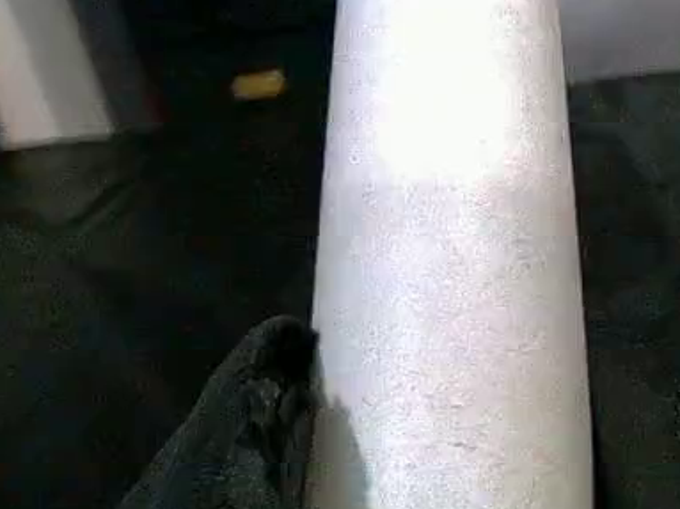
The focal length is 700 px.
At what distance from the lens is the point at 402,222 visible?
0.309 ft

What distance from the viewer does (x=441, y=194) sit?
0.094 metres

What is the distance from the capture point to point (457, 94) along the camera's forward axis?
10.1 cm

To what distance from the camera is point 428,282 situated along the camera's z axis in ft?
0.292

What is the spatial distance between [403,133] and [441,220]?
16 millimetres

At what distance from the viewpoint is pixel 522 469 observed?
0.078 metres

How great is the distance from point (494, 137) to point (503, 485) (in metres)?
0.047

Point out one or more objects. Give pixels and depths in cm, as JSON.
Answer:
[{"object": "loose leg", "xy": [444, 222], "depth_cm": 9.2}]

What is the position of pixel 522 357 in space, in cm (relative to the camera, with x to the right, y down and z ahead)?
(2.2, 1.3, 8.4)

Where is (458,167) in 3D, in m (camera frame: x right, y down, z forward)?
(0.016, -0.012, 0.096)

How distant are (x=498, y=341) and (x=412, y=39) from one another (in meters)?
0.049

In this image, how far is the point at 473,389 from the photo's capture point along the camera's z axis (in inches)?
3.22

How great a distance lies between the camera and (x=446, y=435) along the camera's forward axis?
3.14 inches

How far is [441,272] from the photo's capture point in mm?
89

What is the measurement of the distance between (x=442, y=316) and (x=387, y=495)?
0.89 inches
